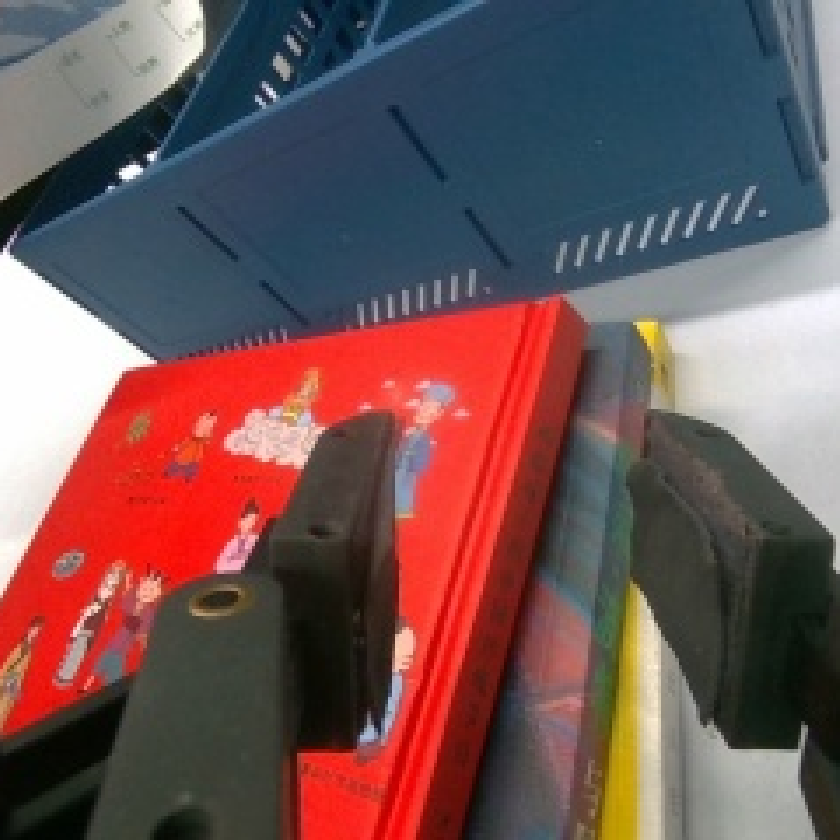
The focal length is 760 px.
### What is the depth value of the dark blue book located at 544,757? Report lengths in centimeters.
12.6cm.

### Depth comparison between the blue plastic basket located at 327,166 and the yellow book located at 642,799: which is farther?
The blue plastic basket.

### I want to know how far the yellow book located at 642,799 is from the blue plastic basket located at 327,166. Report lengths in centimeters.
16.7cm.

